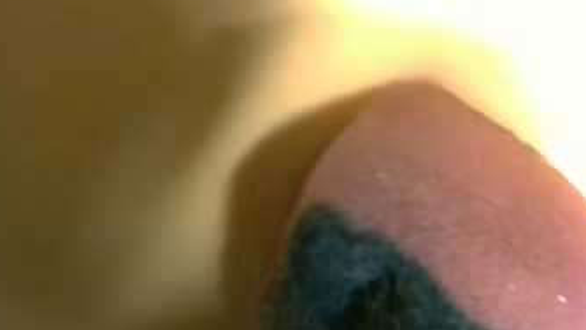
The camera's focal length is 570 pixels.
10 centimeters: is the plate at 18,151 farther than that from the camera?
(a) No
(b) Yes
a
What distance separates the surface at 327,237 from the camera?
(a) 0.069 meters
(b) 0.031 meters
a
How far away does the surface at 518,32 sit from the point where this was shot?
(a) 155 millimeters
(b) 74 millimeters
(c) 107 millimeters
b
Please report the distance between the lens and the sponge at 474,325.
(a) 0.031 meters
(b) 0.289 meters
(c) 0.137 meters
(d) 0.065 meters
d
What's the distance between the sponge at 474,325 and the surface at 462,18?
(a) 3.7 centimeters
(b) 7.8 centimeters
a
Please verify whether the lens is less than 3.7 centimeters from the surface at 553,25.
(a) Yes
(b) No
b
